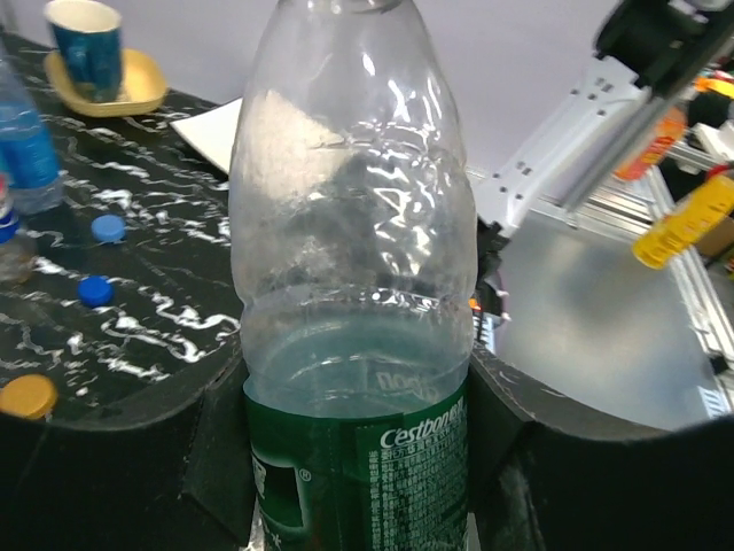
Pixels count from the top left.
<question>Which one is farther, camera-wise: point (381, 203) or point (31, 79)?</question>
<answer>Point (31, 79).</answer>
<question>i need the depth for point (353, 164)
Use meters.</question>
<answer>0.088 m.</answer>
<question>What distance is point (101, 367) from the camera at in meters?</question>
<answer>0.432 m.</answer>
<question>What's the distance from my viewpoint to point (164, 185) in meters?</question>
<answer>0.595 m.</answer>
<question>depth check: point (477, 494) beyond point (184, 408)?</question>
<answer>Yes.</answer>
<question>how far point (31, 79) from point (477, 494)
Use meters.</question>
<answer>0.819 m.</answer>
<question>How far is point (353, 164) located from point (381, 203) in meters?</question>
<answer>0.009 m.</answer>
